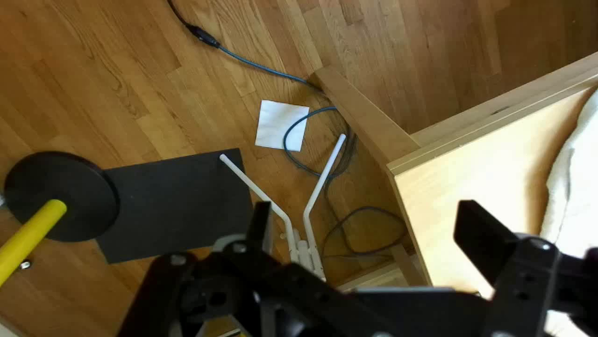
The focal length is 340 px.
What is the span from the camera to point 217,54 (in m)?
1.073

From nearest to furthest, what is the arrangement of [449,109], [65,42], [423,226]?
[423,226], [65,42], [449,109]

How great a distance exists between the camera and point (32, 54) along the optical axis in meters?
1.012

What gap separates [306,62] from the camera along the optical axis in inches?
43.98

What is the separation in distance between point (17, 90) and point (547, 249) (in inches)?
53.60

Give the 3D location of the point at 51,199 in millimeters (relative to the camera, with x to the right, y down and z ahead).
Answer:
(-850, 98, 1164)

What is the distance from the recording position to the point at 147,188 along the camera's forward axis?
1.226m

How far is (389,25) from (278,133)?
502mm

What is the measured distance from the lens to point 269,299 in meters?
0.092

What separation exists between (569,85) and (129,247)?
4.614 ft

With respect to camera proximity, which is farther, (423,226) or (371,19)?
(371,19)

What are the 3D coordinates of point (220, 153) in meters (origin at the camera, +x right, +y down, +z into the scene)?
(-0.285, -0.061, 1.201)

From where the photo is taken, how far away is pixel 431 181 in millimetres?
465

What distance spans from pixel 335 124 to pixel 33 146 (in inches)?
39.69

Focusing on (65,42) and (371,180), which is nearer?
(65,42)

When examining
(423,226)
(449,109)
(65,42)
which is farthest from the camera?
(449,109)

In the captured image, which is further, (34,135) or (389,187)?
(389,187)

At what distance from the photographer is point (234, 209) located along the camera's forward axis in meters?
1.302

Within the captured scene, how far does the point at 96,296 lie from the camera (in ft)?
4.691

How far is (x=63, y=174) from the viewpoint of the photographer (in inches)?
44.63

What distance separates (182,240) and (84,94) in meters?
0.612

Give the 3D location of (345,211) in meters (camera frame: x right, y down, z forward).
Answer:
(0.179, 0.166, 1.402)
